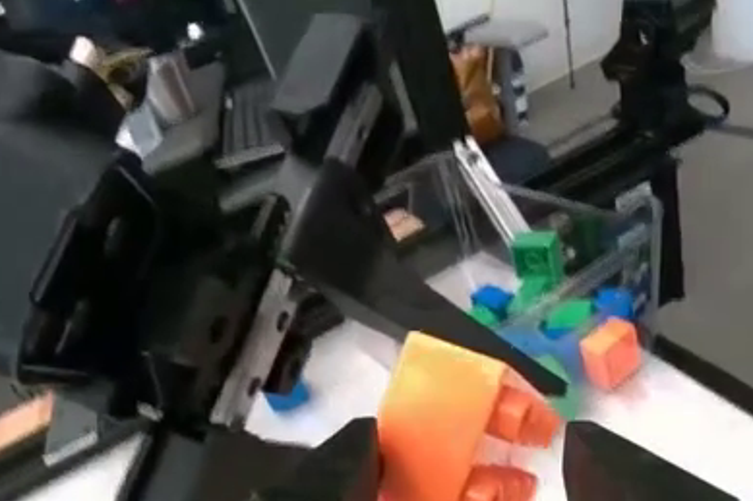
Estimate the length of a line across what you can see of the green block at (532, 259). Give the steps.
Physical size ≈ 3.6 cm
Endpoints: (513, 259), (562, 259)
Apparent size = 562 - 513 = 49 px
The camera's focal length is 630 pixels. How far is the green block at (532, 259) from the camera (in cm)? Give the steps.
Depth = focal length * physical size / apparent size = 630 * 3.6 / 49 = 46.3 cm
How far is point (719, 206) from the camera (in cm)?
195.6
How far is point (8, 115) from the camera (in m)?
0.11
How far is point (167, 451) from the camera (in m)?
0.15
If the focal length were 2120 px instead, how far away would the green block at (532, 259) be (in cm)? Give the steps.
Depth = focal length * physical size / apparent size = 2120 * 3.6 / 49 = 155.8 cm
